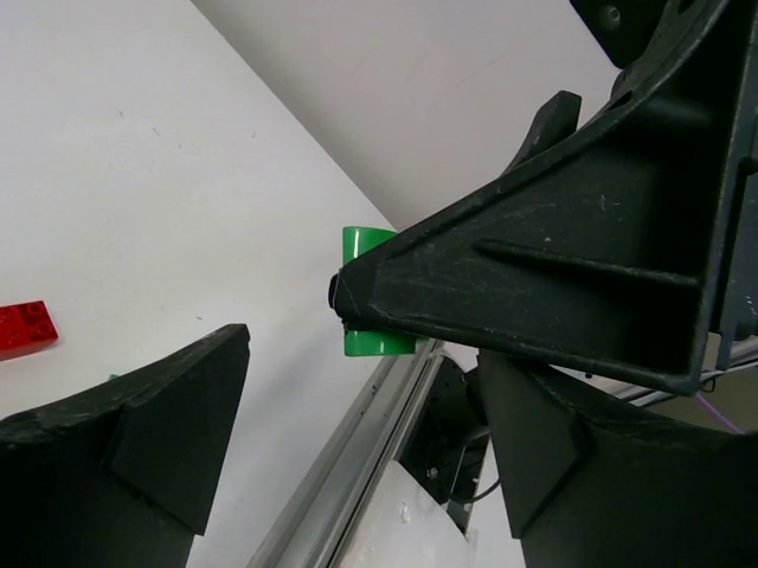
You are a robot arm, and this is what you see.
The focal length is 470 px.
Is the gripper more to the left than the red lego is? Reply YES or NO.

NO

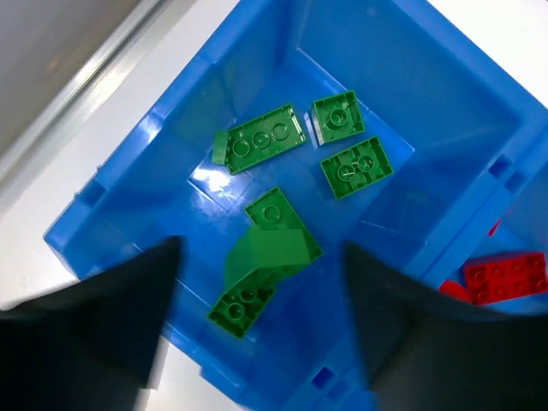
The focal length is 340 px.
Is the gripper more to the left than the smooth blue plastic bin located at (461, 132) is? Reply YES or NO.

YES

